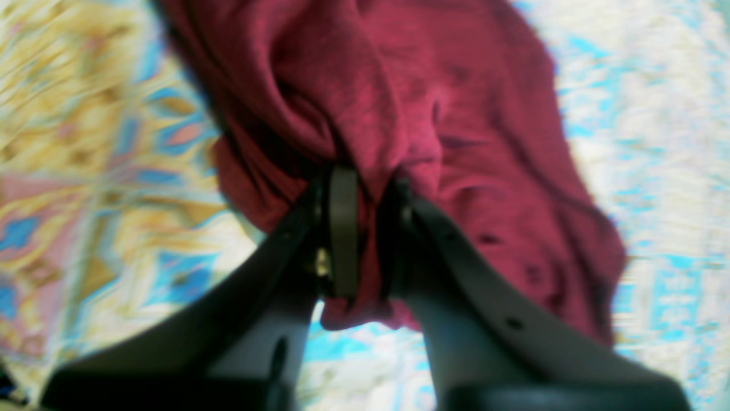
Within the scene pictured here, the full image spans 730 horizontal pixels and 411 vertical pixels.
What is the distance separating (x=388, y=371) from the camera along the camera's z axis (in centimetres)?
19.9

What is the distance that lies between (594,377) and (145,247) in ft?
0.594

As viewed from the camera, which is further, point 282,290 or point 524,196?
point 524,196

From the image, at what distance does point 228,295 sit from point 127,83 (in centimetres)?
15.2

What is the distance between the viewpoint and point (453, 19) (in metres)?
0.205

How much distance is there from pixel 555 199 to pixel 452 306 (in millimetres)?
194

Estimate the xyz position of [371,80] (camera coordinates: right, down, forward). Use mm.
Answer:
(3, -48, 120)

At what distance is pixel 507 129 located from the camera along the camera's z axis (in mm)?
209

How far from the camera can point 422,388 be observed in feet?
0.677

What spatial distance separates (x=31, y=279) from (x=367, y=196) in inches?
6.28

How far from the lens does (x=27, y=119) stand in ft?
0.462

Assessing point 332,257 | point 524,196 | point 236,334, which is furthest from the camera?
point 524,196

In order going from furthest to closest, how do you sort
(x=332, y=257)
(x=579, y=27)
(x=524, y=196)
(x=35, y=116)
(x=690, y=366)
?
(x=690, y=366)
(x=579, y=27)
(x=524, y=196)
(x=35, y=116)
(x=332, y=257)

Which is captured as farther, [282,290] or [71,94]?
[71,94]

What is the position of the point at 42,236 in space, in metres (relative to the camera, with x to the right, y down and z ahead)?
(-0.148, 0.014, 0.142)

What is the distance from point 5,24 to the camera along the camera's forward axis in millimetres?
138

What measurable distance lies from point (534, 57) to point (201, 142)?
0.230 m

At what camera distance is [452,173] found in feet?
0.628

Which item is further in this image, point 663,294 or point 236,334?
point 663,294

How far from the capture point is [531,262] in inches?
8.28

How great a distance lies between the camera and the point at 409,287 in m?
0.097

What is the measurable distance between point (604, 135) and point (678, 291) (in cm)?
18.2

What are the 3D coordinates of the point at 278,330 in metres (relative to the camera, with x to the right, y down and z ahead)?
(-0.019, 0.027, 0.068)
